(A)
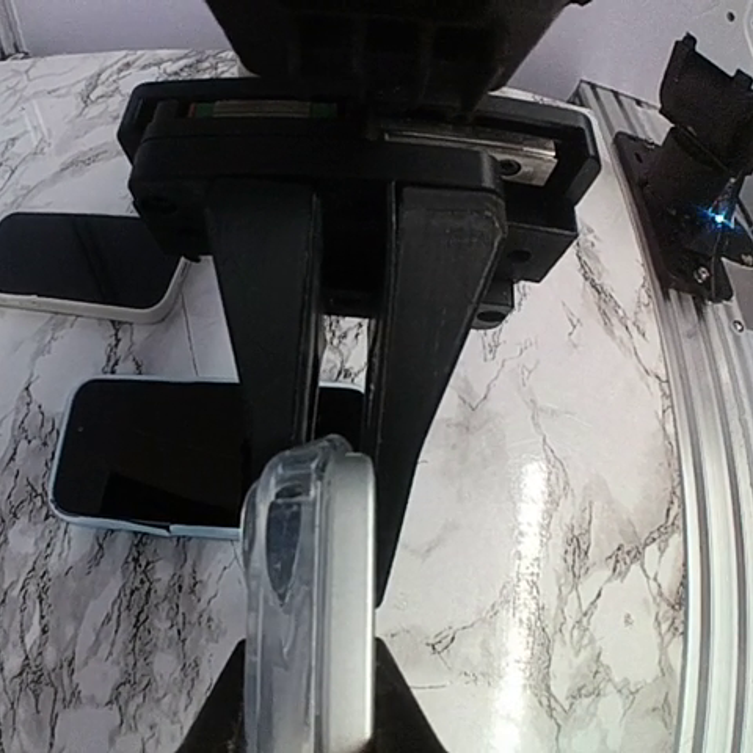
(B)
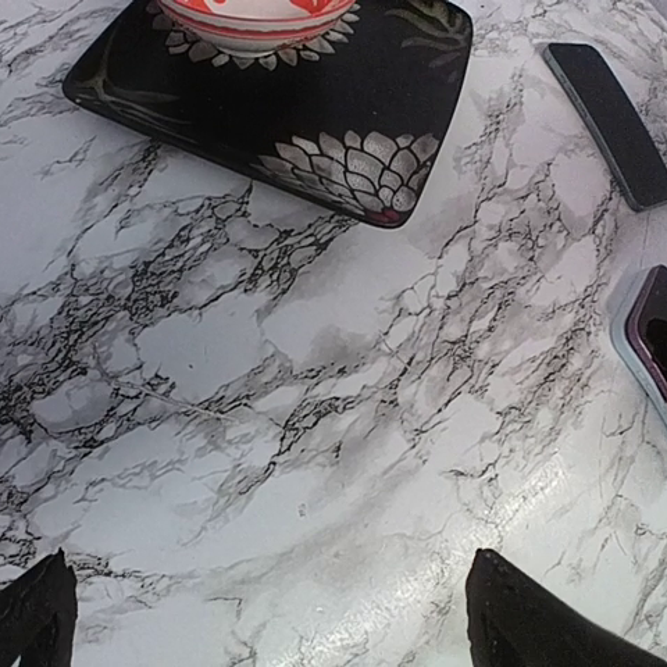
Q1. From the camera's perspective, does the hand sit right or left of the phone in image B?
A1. left

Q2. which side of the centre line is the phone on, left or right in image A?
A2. left

